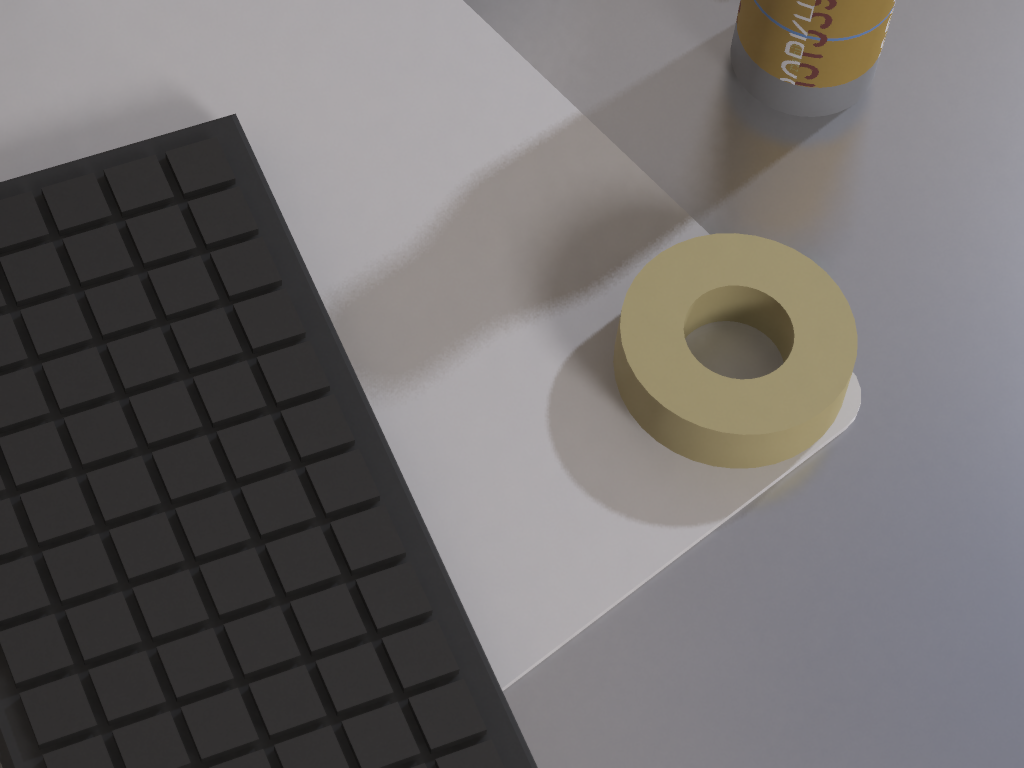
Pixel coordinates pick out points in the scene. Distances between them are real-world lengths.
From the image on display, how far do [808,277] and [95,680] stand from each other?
239 millimetres

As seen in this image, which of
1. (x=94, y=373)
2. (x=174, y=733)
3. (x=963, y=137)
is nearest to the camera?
(x=174, y=733)

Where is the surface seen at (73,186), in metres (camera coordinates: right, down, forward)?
(-0.127, -0.057, 0.902)

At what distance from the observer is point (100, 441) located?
0.858 m

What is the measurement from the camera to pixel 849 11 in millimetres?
917

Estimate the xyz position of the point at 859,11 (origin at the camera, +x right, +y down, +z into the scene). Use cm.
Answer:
(10.3, -11.0, 91.8)

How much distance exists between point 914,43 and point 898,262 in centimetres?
8.4

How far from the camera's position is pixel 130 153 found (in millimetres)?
914

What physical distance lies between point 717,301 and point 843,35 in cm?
9.2

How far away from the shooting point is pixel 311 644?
830mm

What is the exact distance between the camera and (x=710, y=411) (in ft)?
2.873

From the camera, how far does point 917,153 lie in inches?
37.63

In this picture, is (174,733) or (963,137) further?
(963,137)

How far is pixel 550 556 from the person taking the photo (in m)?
0.869

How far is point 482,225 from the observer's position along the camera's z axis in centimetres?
92.7

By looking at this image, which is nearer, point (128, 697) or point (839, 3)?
point (128, 697)

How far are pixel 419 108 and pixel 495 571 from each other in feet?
0.528

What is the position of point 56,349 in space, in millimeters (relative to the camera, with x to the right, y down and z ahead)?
(-128, -10, 873)

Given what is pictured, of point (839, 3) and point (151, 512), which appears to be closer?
point (151, 512)

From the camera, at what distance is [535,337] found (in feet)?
2.976

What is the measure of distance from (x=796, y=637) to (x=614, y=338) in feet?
0.351

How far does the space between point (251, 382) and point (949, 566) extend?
0.669 ft

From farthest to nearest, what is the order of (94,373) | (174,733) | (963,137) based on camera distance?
(963,137) → (94,373) → (174,733)
